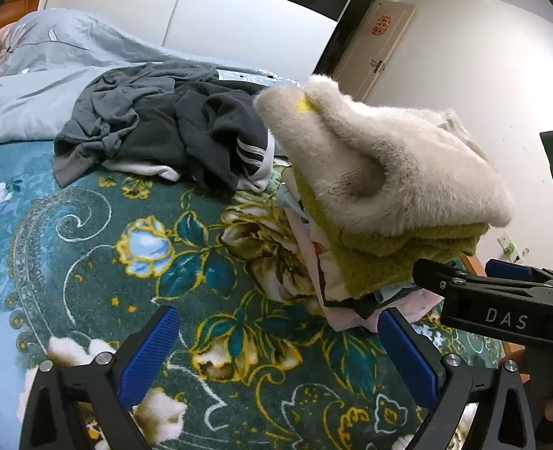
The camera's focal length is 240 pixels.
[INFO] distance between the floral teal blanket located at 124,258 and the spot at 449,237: 30.9 centimetres
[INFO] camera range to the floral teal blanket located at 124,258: 21.9 centimetres
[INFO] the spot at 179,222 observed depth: 28.4 centimetres
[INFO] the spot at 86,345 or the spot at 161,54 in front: The spot at 86,345
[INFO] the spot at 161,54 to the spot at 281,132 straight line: 91.0 centimetres
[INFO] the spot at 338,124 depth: 14.5 centimetres
